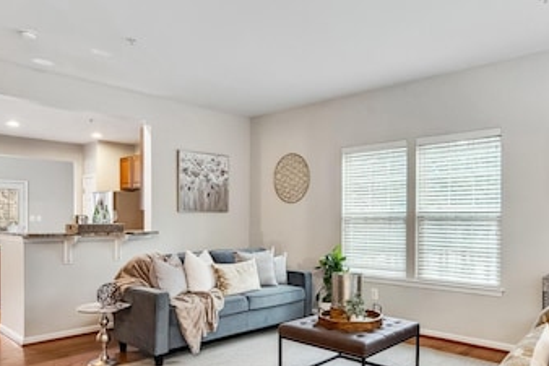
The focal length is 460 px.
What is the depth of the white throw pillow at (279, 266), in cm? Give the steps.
Opposite edges: (279, 254), (280, 284)
True size ≈ 34.1 cm
Apparent size = √((280 - 279)² + (284 - 254)²) = 30 px
Distance = focal length · true size / apparent size = 460 · 34.1 / 30 = 522.9 cm
